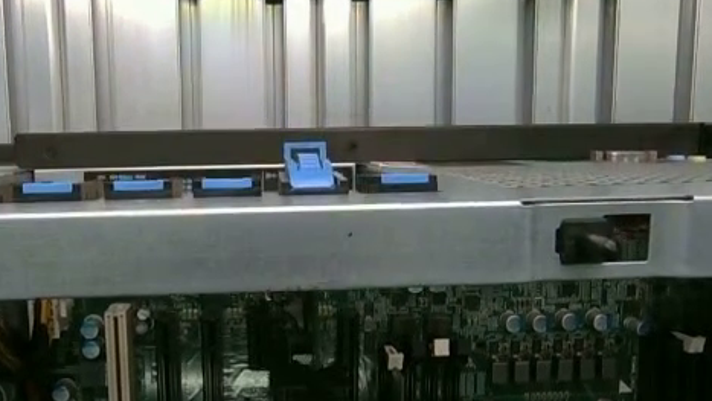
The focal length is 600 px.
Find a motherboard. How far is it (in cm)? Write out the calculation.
Position in the image: (528, 365)
Endpoints: (51, 381), (635, 381)
Size in pixels = 635 - 51 = 584 px
Actual size ≈ 27.4 cm
Depth = focal length * actual size / size in pixels = 600 * 27.4 / 584 = 28.2 cm
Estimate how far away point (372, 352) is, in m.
0.277
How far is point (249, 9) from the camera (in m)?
0.278
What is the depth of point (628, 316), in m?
0.280
